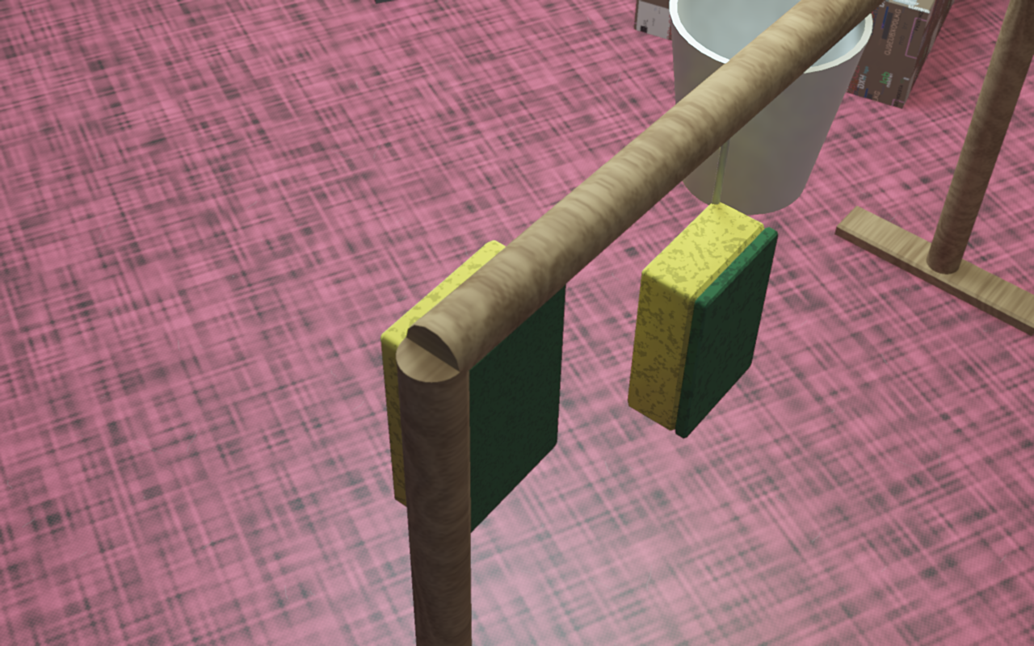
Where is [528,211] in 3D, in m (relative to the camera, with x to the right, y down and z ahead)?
(0.009, -0.085, 1.076)

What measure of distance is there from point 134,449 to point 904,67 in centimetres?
66.8

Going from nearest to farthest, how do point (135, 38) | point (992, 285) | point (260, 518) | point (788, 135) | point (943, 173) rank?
point (788, 135) → point (260, 518) → point (992, 285) → point (943, 173) → point (135, 38)

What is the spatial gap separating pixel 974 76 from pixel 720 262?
714 mm

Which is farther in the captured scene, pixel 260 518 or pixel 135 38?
pixel 135 38

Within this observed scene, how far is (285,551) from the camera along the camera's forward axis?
86.5 centimetres

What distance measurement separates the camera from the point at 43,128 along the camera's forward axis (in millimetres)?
1132

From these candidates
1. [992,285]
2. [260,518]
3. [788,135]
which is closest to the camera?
[788,135]

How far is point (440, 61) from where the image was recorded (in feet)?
3.94

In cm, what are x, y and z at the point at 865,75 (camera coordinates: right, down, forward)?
(28.6, -20.3, 116.1)

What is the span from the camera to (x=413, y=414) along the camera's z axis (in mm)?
475

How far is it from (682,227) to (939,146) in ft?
0.78

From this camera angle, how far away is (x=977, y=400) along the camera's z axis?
95.7 cm

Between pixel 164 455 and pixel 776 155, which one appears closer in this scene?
pixel 776 155

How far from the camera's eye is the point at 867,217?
1060 millimetres

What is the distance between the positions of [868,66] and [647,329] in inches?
25.16

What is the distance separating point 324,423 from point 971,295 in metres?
0.47

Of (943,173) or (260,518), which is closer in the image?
(260,518)

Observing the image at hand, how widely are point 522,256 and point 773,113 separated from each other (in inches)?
7.26

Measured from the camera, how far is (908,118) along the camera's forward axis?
45.67 inches

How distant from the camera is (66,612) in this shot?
2.736 ft

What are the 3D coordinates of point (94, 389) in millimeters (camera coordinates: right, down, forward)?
(-284, 45, 950)

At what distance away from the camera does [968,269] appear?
1.02 meters
